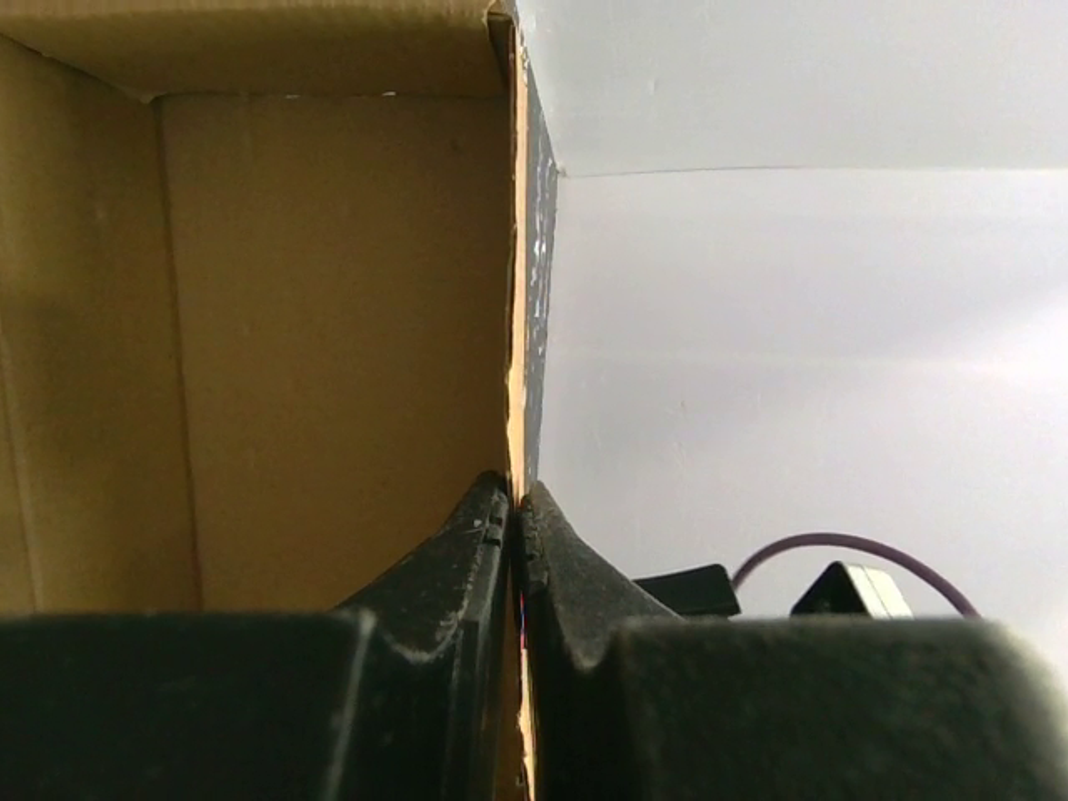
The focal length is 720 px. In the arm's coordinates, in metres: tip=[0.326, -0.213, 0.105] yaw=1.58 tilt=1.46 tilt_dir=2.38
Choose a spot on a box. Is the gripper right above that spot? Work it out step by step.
Box: at (192, 226)
Where the gripper would land: (126, 479)
Offset right in the image ≈ 0.014 m
Offset up in the image ≈ 0.059 m
Image right, in the arm's axes = (cos(yaw), sin(yaw)) = (cos(1.58), sin(1.58)) = (-0.009, 1.000)
Image up, in the arm's axes = (-sin(yaw), cos(yaw)) = (-1.000, -0.009)
Move = offset right · image right + offset up · image up = 0.014 · (-0.009, 1.000) + 0.059 · (-1.000, -0.009) = (-0.059, 0.013) m
Goal = tip + move = (0.326, -0.213) + (-0.059, 0.013) = (0.267, -0.200) m
Length of the move = √((-0.059)² + 0.013²) = 0.060 m
Lined up (within 0.02 m)? 0.060 ≥ 0.02, so no
